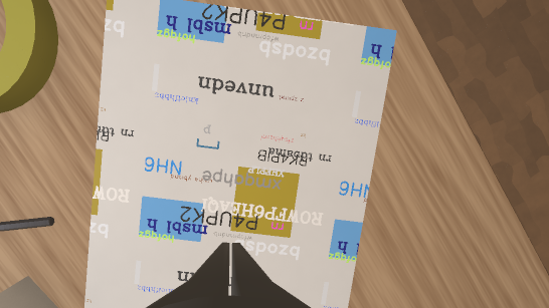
Work out where to send the fingers, relative to themselves, to reach the sheet of paper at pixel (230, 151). I need it in inches. Roughly is fine. Spell it out.
Left: zero inches, then up: two inches, then forward: three inches

how much left or right till im lined up with the driver bit
I need it in inches. Roughly is fine. Spell it out.
Left: six inches

The spot at pixel (95, 14), the spot at pixel (303, 271): which is nearer to the fingertips?
The spot at pixel (303, 271)

What's the tool-frame vertical offset between the gripper's line and the roll of tape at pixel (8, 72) in inches? Roughly is fine. Spell it out.
Up: four inches

For the next grasp on the roll of tape, shift left or shift right?
Left

How far in front of the end effector tip, along its axis, is the driver bit in inches? Roughly is fine. Spell it out.
Three inches

Along the approach vector, what's the offset from the TCP to the roll of tape in inches? Roughly is fine. Spell it out.
Two inches

